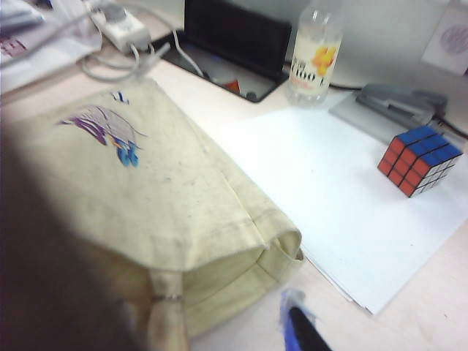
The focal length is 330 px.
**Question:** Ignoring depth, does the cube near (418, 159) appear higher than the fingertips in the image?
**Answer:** Yes

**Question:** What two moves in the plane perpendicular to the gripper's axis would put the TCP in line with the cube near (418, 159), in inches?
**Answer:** Right: 8.3 in and down: 4.1 in

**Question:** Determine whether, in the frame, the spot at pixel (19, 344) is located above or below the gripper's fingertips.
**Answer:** Below

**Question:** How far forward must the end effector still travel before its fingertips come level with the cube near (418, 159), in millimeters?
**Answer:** ~279 mm

